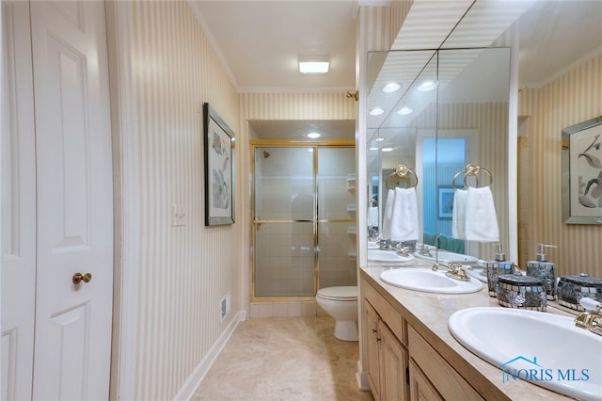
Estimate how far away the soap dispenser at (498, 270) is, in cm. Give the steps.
Edges: (499, 243), (492, 296)
Actual span ≈ 21.7 cm
Apparent span = √((499 − 492)² + (296 − 243)²) = 53 px
Focal length ≈ 270 px
Distance = focal length × actual span / apparent span = 270 × 21.7 / 53 = 110.5 cm
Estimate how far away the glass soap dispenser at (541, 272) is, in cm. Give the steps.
Edges: (549, 244), (548, 300)
Actual span ≈ 20.0 cm
Apparent span = √((549 − 548)² + (300 − 244)²) = 56 px
Distance = focal length × actual span / apparent span = 270 × 20.0 / 56 = 96.4 cm
